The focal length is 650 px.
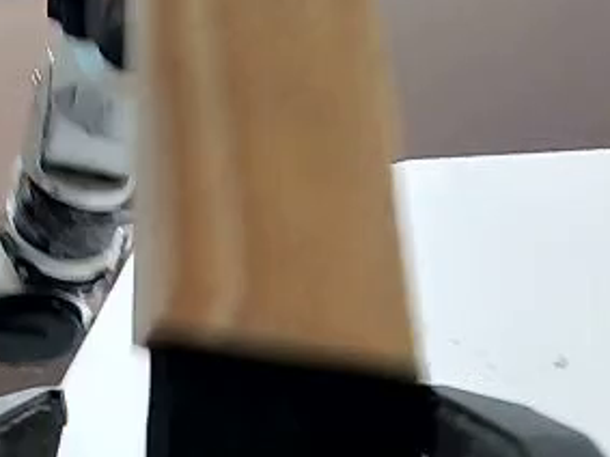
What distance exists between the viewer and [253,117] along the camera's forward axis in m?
0.113

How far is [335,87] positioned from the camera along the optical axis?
0.119 metres

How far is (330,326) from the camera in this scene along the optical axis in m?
0.102

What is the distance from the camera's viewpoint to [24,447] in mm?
82

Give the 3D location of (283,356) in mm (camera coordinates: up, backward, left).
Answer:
(-20, -99, 3)

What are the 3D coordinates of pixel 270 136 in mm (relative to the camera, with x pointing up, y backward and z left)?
(15, -113, 6)

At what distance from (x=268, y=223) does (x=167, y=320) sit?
0.89 inches

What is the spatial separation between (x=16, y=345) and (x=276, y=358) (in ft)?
1.251

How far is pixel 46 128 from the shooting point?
0.332 meters

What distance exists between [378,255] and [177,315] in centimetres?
3.4

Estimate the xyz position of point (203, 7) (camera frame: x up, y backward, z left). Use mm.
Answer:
(36, -119, 17)

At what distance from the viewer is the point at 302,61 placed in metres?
0.120

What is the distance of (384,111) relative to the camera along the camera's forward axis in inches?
4.76

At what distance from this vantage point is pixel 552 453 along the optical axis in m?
0.069

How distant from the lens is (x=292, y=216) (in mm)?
108
